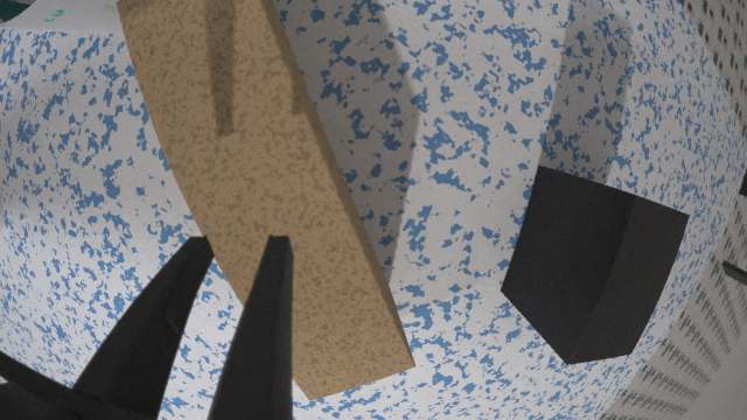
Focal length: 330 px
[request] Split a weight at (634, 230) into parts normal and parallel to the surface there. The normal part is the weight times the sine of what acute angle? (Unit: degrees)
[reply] 89
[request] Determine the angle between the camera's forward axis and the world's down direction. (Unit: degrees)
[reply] 17
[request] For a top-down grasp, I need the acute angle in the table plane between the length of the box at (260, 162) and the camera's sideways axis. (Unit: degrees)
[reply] 69
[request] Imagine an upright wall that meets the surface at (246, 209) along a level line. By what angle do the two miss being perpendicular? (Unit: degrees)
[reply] 0
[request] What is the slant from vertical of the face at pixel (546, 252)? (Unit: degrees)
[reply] 0
